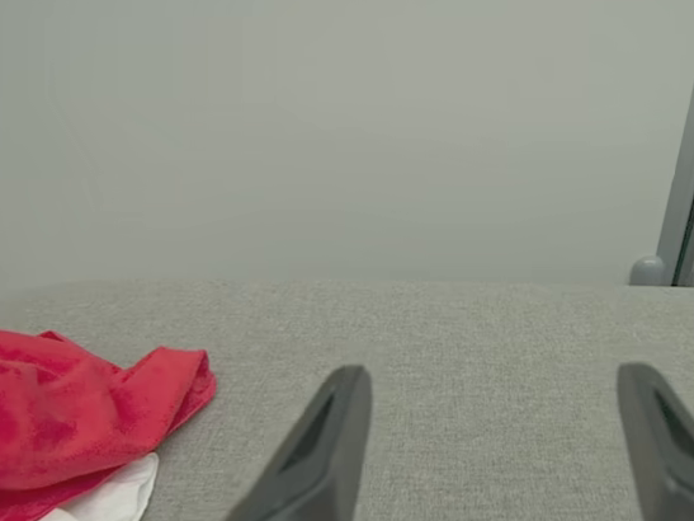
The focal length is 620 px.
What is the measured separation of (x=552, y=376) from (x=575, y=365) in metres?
0.017

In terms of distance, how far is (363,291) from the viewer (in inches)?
15.71

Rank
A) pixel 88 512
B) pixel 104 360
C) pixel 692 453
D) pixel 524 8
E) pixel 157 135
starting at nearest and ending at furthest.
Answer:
pixel 692 453 → pixel 88 512 → pixel 104 360 → pixel 524 8 → pixel 157 135

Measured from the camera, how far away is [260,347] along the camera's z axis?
1.119ft

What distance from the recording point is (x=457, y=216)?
711 millimetres

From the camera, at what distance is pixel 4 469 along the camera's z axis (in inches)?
8.85

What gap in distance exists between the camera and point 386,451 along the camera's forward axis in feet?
0.825

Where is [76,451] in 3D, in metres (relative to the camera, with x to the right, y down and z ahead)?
(-0.093, 0.068, 0.238)

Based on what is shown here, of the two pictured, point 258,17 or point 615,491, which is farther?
point 258,17

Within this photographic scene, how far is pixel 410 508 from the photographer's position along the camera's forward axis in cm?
22.3

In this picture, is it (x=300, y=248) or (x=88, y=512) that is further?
(x=300, y=248)

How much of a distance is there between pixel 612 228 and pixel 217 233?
0.452 meters

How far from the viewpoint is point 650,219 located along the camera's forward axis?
2.195 feet

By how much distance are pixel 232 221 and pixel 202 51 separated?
179 mm

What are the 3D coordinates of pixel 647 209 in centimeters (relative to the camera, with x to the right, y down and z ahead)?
(33.7, -6.3, 66.4)

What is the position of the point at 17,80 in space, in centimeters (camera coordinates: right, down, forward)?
(-31.9, -17.5, 73.4)

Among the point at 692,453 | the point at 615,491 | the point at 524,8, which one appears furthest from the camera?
the point at 524,8

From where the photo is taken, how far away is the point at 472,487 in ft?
0.746

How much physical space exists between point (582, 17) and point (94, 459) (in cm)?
56.7

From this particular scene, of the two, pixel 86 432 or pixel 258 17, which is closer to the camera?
pixel 86 432

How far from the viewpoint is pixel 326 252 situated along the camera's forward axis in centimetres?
76.0

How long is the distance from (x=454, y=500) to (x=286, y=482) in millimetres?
163

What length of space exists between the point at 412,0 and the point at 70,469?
527mm
